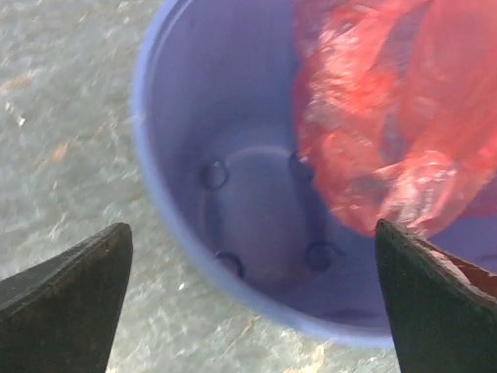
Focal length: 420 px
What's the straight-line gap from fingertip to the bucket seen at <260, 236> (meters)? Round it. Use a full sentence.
The separation between the fingertips and the bucket seen at <260, 236> measures 0.31 meters.

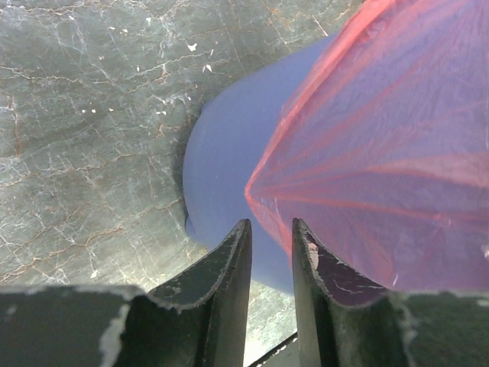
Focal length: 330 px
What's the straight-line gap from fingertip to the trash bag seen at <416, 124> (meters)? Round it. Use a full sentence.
The separation between the fingertips and the trash bag seen at <416, 124> measures 0.07 meters.

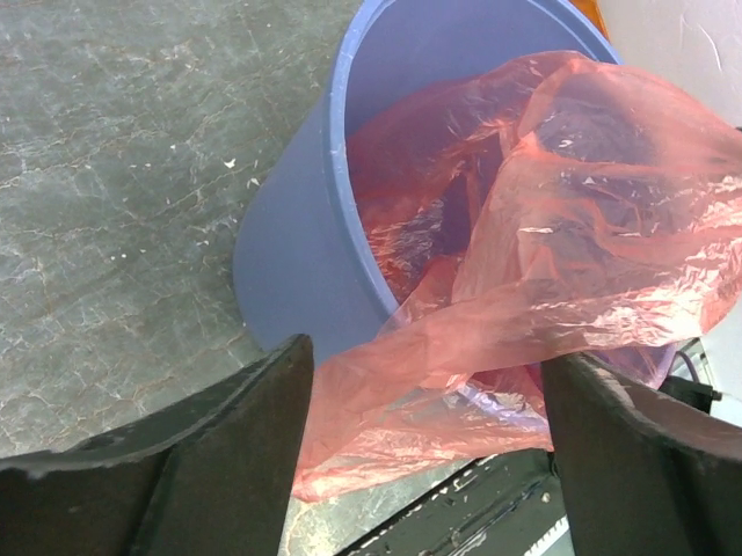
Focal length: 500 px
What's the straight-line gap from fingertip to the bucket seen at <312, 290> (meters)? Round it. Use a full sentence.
The separation between the fingertips and the bucket seen at <312, 290> measures 0.11 meters.

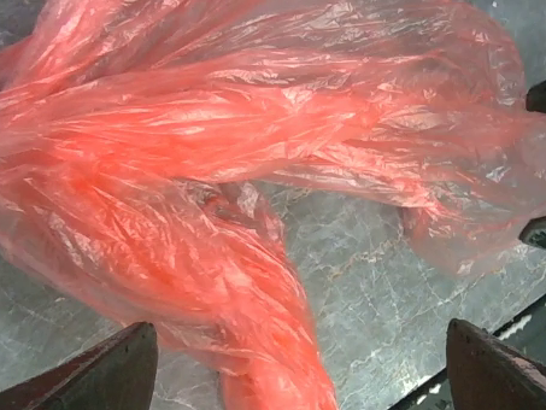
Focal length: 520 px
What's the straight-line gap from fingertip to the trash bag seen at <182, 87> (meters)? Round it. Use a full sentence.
The separation between the fingertips and the trash bag seen at <182, 87> measures 0.10 meters.

